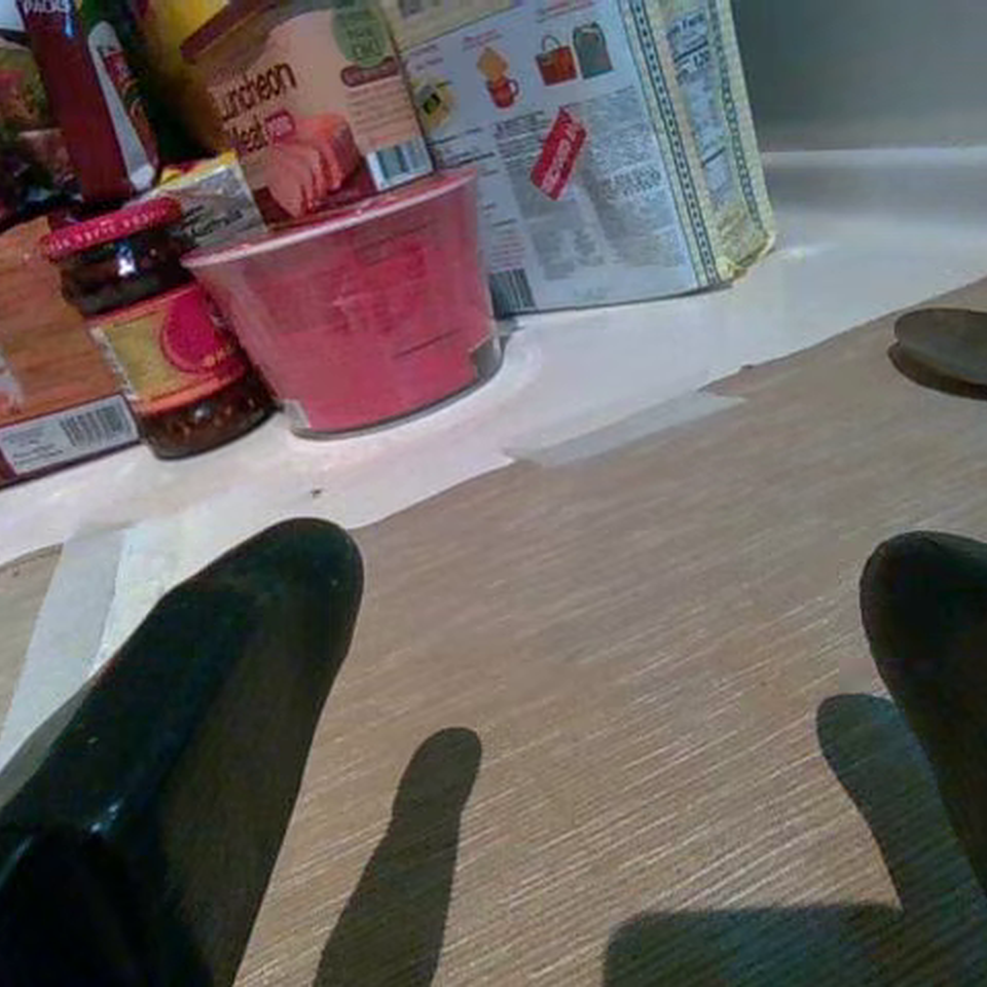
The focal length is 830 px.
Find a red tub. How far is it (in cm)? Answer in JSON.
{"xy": [358, 309], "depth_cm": 32.3}
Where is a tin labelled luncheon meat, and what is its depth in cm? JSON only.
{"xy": [303, 77], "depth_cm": 29.6}
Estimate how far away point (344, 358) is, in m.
0.332
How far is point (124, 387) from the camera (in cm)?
37.9
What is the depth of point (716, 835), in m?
0.130
